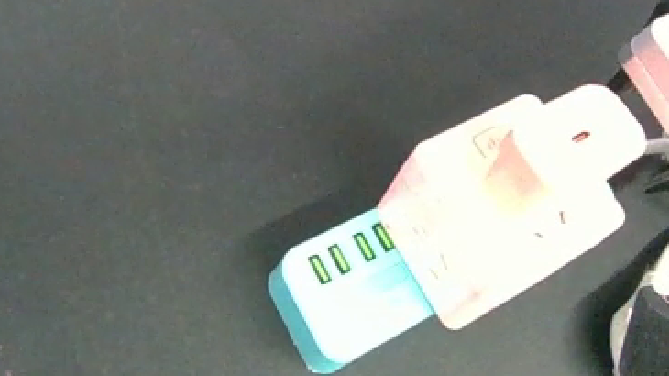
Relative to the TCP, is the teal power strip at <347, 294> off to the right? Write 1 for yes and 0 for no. 1
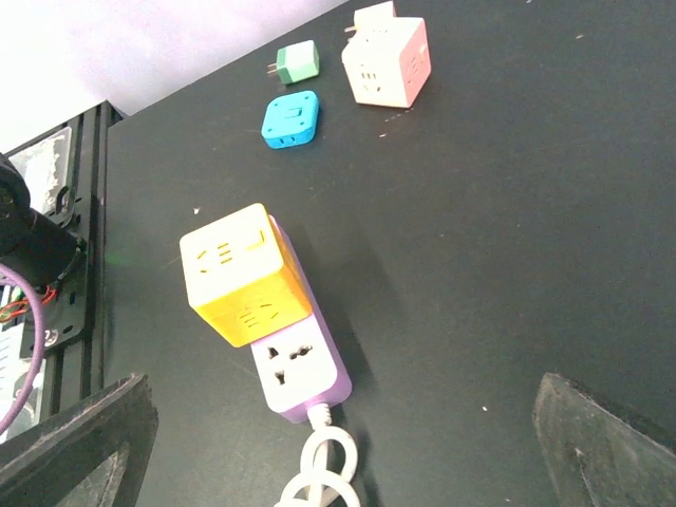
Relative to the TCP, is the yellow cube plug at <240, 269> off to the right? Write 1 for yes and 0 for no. 0
